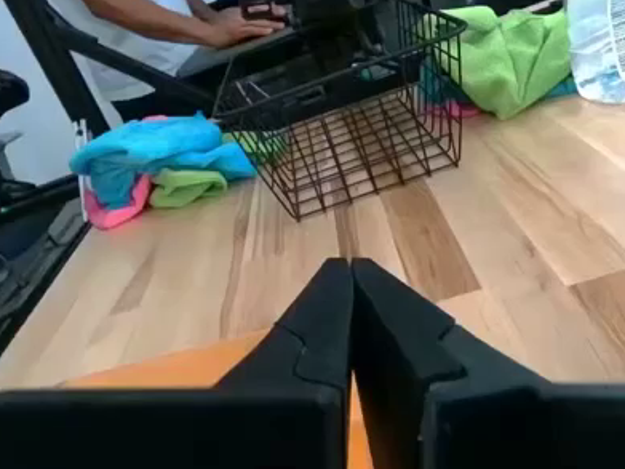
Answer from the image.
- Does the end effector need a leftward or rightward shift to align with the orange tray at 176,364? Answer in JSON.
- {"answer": "left"}
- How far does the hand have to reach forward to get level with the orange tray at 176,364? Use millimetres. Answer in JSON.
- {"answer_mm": 118}
